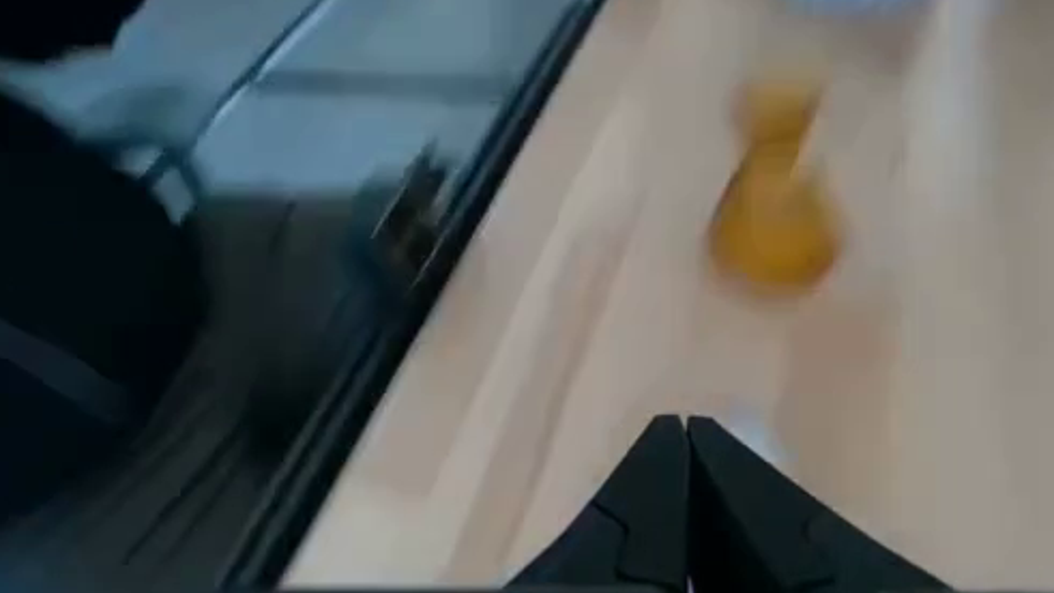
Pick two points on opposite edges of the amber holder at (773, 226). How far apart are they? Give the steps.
True span ≈ 9.9 cm
Edges: (757, 86), (778, 293)
Apparent span = √((778 − 757)² + (293 − 86)²) = 208 px
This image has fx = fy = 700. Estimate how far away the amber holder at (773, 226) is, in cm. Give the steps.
Depth = focal length × true span ÷ apparent span = 700 × 9.9 ÷ 208 = 33.3 cm
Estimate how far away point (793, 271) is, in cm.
34.2
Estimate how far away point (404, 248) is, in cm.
35.8
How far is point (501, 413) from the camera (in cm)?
32.8
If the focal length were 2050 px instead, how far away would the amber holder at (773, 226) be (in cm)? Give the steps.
Depth = focal length × true span ÷ apparent span = 2050 × 9.9 ÷ 208 = 97.6 cm
